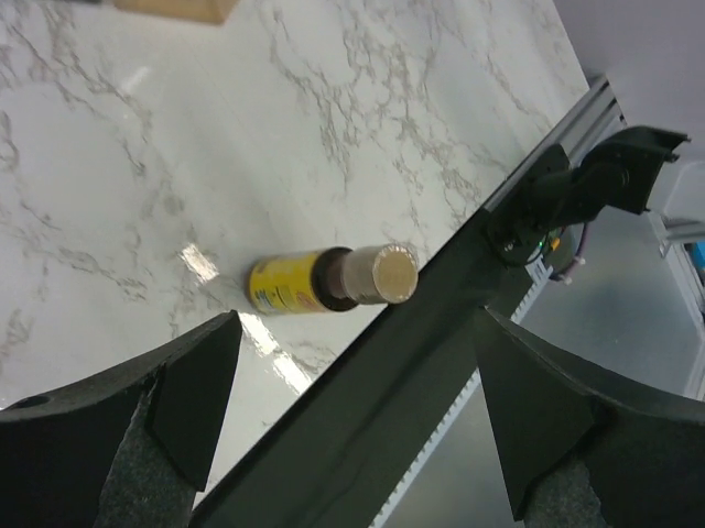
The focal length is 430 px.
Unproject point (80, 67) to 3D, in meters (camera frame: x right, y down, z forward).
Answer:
(-0.175, -0.125, 0.268)

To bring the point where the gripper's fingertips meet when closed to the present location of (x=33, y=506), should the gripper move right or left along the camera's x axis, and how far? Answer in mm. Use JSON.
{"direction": "left", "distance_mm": 44}

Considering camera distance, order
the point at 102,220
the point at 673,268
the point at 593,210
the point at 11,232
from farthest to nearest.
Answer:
the point at 673,268
the point at 593,210
the point at 102,220
the point at 11,232

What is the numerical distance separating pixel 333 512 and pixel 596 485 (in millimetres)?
312

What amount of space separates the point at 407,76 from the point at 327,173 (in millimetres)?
145

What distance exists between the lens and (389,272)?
197 millimetres

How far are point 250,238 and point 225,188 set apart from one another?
0.131 feet

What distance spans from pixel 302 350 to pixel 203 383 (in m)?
0.22

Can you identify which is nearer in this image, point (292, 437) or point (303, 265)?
point (303, 265)

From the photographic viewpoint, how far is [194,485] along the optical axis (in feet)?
0.36

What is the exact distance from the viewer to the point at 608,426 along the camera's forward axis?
0.07 m

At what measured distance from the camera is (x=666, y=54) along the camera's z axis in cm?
60.2

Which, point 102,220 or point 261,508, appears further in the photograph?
point 261,508

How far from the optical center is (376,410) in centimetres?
36.6

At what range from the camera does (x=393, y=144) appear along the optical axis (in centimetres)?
40.7

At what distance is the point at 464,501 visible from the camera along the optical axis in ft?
1.37

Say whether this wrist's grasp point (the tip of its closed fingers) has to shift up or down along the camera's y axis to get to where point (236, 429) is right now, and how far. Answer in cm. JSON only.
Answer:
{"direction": "down", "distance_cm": 9.7}

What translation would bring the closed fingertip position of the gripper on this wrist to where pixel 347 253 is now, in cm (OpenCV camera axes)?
(-0.4, -2.5, 7.7)

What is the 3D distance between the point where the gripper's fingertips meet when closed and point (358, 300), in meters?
0.06

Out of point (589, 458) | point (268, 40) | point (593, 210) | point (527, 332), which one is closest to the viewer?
point (589, 458)

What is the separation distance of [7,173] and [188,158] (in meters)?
0.10

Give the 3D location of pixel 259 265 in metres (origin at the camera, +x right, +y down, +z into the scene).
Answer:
(-0.069, 0.000, 0.301)

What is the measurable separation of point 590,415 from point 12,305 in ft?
0.94

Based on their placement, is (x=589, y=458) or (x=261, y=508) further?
(x=261, y=508)

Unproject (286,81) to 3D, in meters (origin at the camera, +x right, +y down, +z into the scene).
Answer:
(-0.058, -0.150, 0.349)

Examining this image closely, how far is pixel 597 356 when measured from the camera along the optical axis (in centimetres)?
57.6

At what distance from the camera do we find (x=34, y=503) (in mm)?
60
